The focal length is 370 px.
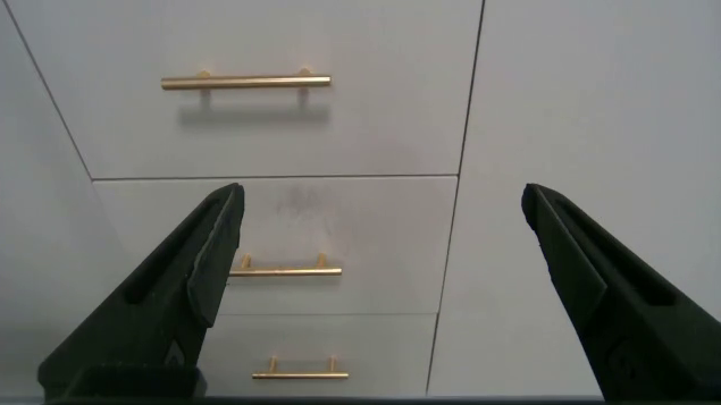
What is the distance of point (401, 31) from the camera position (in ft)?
1.06

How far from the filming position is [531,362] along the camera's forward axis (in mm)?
640

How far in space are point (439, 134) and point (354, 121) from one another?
0.09m

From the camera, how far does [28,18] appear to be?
311mm

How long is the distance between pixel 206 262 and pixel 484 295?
501 millimetres

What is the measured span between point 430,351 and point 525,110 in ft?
1.35

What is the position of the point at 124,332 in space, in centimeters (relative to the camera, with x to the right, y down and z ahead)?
(-4.4, 2.5, 6.9)

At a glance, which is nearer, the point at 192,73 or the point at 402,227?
the point at 192,73

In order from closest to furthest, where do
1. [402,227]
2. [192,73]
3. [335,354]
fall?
[192,73] → [402,227] → [335,354]

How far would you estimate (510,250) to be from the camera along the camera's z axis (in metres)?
0.48

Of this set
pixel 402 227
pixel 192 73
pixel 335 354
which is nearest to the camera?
pixel 192 73

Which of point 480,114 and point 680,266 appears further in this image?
point 680,266

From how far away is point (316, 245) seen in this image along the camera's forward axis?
0.47 metres

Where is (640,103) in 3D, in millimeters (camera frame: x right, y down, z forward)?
(281, -99, 369)

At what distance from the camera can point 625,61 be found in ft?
1.13

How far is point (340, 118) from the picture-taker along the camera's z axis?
0.37 m

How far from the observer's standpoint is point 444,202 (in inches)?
16.95

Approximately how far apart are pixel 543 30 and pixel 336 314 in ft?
1.43

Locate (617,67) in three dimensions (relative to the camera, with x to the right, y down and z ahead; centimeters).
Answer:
(24.2, -12.8, 34.8)

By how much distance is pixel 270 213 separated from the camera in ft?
1.43

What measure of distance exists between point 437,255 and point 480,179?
0.393 feet

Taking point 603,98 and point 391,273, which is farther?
point 391,273

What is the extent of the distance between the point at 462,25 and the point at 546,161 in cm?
17.8
